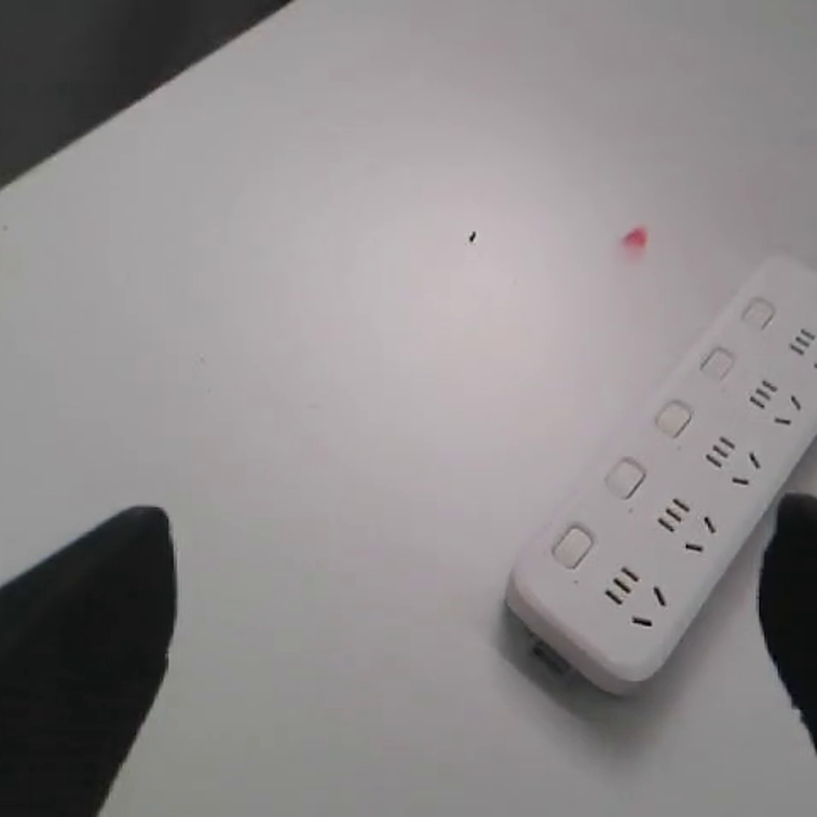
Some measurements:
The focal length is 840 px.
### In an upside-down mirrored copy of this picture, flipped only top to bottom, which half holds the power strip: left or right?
Right

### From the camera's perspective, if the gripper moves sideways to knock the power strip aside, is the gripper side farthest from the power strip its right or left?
Left

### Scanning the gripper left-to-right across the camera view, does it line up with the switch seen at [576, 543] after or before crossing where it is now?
After

